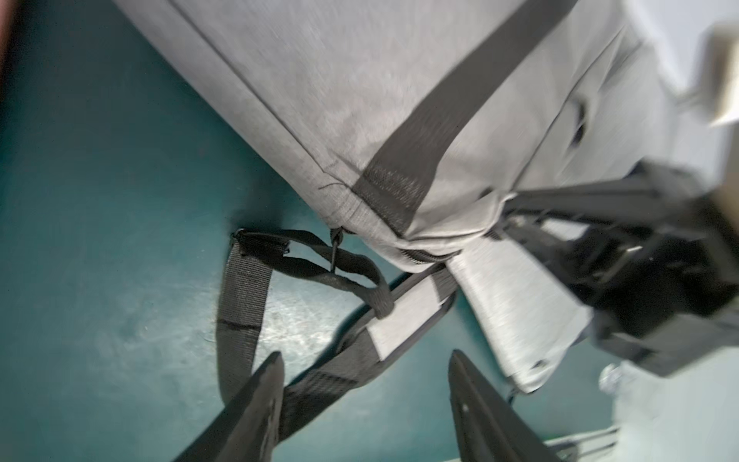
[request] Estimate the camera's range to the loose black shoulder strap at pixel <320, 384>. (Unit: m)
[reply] 0.232 m
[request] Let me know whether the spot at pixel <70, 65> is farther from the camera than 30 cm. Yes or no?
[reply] no
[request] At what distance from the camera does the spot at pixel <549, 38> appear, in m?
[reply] 0.245 m
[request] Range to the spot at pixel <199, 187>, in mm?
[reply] 179 mm
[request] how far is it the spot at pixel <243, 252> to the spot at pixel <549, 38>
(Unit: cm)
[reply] 32.7 cm
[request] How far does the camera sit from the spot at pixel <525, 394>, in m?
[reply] 0.353 m
